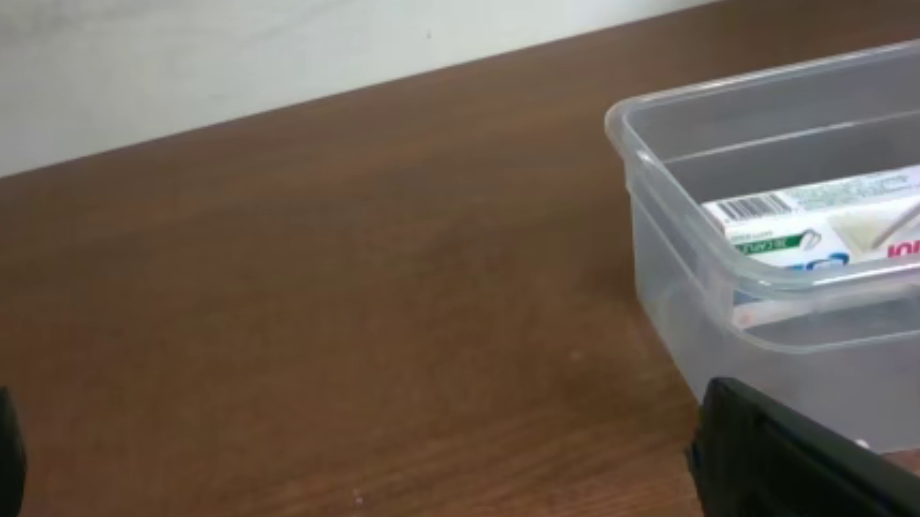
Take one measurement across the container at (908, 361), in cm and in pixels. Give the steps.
Actual size ≈ 15.4 cm
Edges: (825, 61), (897, 447)
Size in pixels = sqrt((897 - 825)^2 + (447 - 61)^2) = 393 px
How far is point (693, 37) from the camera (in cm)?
58.3
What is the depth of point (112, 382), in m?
0.361
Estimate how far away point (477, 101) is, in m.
0.559
